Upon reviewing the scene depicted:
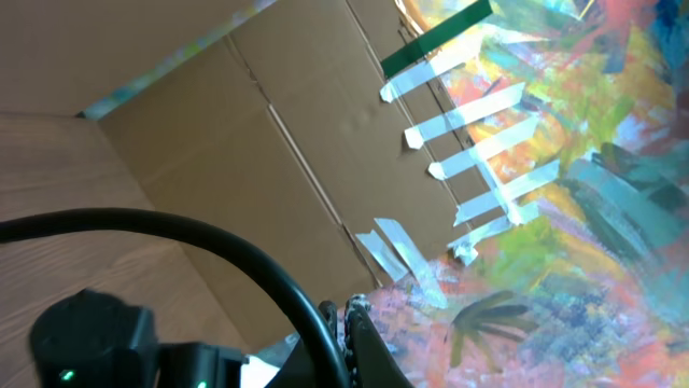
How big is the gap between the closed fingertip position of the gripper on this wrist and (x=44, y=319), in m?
0.25

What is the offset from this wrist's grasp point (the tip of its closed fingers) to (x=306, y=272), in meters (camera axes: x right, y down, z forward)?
(-0.112, 0.189, 0.909)

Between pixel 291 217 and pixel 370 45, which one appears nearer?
pixel 370 45

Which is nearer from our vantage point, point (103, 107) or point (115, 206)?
point (115, 206)

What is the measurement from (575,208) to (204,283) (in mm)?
1068

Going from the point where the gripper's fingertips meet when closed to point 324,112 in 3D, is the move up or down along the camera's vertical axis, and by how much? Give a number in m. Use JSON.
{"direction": "up", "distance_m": 0.250}

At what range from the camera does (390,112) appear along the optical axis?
0.92 meters

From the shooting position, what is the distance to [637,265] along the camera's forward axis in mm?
971

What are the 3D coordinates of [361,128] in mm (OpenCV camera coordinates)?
(41, -174, 932)

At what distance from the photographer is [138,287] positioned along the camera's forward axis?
789 millimetres

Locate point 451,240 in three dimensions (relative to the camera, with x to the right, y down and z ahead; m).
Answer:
(0.296, 0.130, 0.976)

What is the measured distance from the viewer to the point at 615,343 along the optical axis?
1.01 metres

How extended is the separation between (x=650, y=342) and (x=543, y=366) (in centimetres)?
30.8

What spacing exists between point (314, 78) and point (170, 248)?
1.996ft

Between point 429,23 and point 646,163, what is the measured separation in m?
0.69

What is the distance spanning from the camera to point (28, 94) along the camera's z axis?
0.71m

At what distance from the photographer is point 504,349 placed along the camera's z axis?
40.62 inches

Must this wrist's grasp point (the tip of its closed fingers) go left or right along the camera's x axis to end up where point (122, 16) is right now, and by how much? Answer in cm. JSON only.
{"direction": "left", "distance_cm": 42.0}

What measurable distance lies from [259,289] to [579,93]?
1022mm

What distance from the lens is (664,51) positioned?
2.896ft

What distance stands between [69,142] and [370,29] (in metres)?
0.79

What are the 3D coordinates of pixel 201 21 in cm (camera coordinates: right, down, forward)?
(-33.6, -40.4, 81.1)

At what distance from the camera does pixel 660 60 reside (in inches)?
34.89

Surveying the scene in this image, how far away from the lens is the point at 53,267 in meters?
0.64
